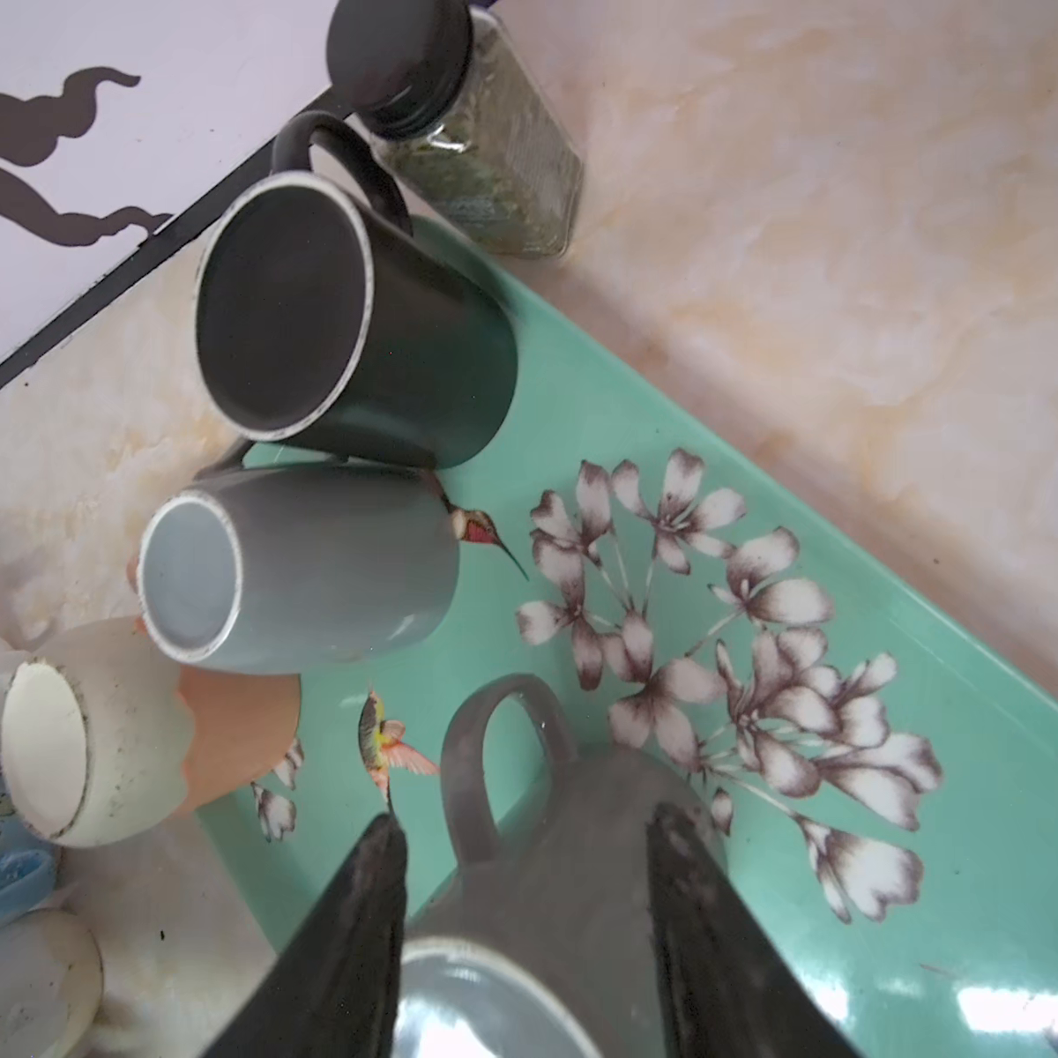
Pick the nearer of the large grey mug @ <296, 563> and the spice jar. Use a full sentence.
Between the large grey mug @ <296, 563> and the spice jar, the one that comes first in depth is the spice jar.
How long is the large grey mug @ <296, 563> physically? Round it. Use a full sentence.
The physical length of the large grey mug @ <296, 563> comes to roughly 5 inches.
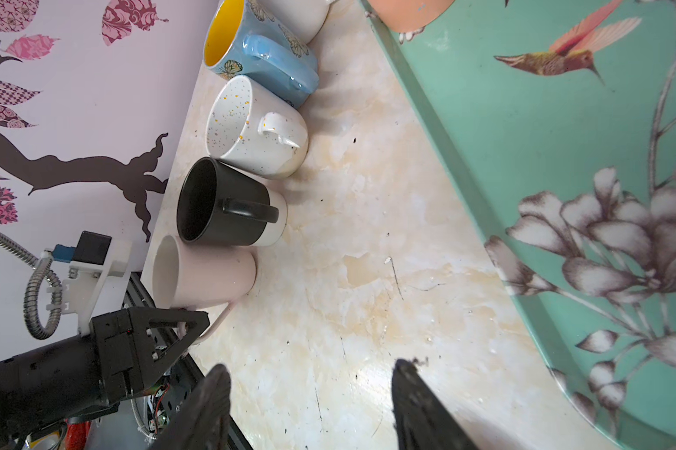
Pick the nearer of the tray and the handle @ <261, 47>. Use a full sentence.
Between the tray and the handle @ <261, 47>, the one that comes first in depth is the tray.
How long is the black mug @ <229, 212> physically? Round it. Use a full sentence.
The physical length of the black mug @ <229, 212> comes to roughly 5 inches.
